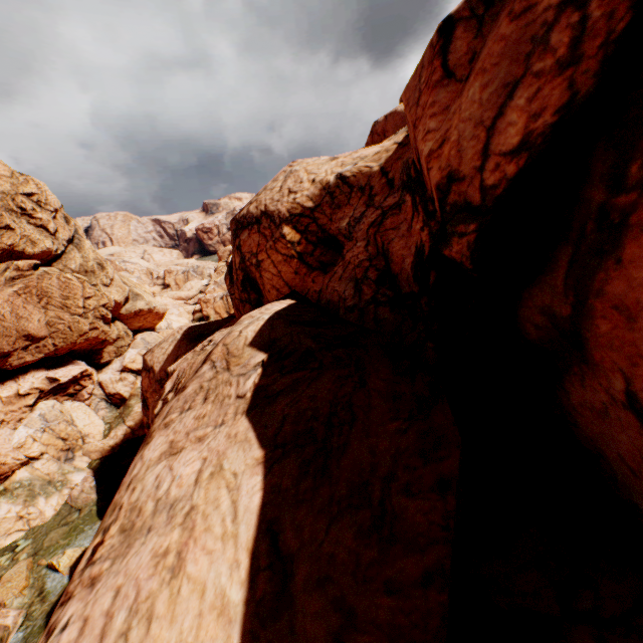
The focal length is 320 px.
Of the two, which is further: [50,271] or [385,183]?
[50,271]

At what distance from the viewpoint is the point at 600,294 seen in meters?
5.71

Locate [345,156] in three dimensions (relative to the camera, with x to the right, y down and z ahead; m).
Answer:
(1.20, -8.41, 16.36)

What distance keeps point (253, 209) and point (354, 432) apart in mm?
13248

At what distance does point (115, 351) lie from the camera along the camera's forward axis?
43219mm

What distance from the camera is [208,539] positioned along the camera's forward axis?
234 inches

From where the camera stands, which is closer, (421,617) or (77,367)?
(421,617)

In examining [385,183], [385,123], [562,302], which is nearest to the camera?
[562,302]

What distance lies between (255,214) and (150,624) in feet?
49.5

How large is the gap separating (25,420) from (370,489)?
130ft

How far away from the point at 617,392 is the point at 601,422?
38.3 inches

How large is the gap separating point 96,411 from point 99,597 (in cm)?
4124

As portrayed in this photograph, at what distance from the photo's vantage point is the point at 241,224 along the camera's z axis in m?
17.3

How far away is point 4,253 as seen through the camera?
33.7 m

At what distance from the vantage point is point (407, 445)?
615 cm

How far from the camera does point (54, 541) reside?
1007 inches

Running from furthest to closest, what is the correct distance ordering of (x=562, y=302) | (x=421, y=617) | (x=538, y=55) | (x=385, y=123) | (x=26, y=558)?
(x=26, y=558) → (x=385, y=123) → (x=562, y=302) → (x=538, y=55) → (x=421, y=617)

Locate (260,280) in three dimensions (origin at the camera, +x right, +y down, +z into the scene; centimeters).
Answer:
(-314, -210, 1661)

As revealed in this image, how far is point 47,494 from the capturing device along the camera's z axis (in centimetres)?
2944

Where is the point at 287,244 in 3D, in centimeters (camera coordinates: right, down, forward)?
(-153, -349, 1460)

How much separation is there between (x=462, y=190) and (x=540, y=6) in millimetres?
3001

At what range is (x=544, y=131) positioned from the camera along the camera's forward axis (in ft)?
17.5
